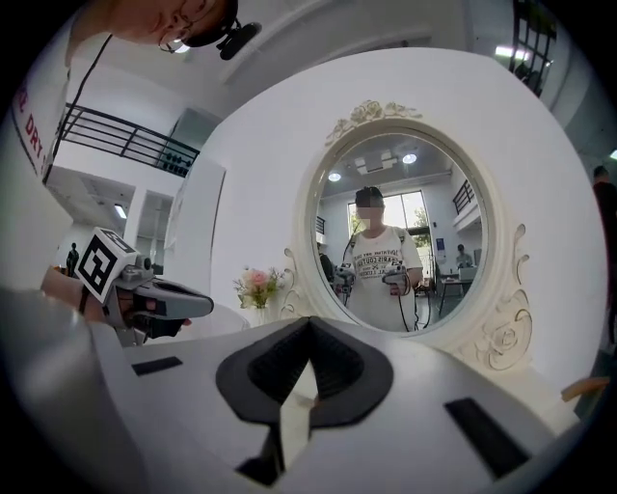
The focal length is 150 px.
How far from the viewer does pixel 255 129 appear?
852 millimetres

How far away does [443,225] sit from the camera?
26.9cm

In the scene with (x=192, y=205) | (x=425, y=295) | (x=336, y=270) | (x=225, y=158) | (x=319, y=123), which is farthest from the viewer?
(x=225, y=158)

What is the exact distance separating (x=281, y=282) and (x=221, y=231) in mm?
676

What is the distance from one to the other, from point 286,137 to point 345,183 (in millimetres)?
426

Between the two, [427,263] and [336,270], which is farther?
[336,270]

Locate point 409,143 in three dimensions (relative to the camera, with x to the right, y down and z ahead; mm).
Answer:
(288, -296, 321)

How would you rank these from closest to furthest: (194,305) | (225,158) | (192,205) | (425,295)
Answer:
(194,305) → (425,295) → (192,205) → (225,158)

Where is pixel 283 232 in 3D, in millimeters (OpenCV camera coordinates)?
(-89, -47, 495)

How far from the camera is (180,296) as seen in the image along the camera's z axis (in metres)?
0.142

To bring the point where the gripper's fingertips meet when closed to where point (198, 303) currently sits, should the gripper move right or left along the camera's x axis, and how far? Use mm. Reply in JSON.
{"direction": "left", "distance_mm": 134}

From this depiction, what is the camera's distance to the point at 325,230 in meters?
0.429

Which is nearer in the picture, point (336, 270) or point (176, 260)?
point (336, 270)

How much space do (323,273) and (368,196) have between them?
254 millimetres

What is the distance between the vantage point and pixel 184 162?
277.2cm

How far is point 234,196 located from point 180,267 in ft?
1.896

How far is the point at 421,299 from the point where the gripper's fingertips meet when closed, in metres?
0.321

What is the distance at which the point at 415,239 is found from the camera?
30.9 centimetres

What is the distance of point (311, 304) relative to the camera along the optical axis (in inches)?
14.90

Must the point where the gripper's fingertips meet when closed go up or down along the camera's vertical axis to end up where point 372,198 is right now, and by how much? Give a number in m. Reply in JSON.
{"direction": "up", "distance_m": 0.186}

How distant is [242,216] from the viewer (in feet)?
2.322

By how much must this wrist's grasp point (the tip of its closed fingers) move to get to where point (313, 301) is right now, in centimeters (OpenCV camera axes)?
(1.8, 9.7, 26.8)

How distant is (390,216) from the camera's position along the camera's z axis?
348 millimetres

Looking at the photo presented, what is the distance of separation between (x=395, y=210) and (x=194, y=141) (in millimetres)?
4509

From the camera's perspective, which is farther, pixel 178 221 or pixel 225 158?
pixel 225 158

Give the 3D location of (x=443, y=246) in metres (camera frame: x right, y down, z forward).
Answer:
(0.309, 0.002, 0.265)

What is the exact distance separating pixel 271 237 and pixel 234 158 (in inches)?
35.22
